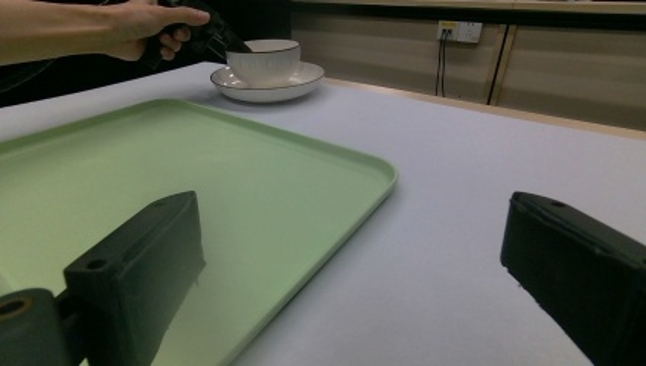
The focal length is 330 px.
1. which one is more distant the surface at [566, 285] or the surface at [602, 163]
Answer in a sentence.
The surface at [602, 163] lies farther out.
2. which one is more distant the surface at [463, 267] or the surface at [392, 325]
Answer in a sentence.
The surface at [463, 267] lies farther out.
3. which one is more distant the surface at [349, 314] or the surface at [111, 249]
Answer in a sentence.
The surface at [349, 314] lies farther out.
4. Give the 3D distance separating the surface at [111, 249] and the surface at [566, 285]. Answer in a sentence.
It's about 96 millimetres.
5. From this vantage point, how far off is the surface at [558, 113]? Tell me briefly.
Maybe 1286 millimetres.
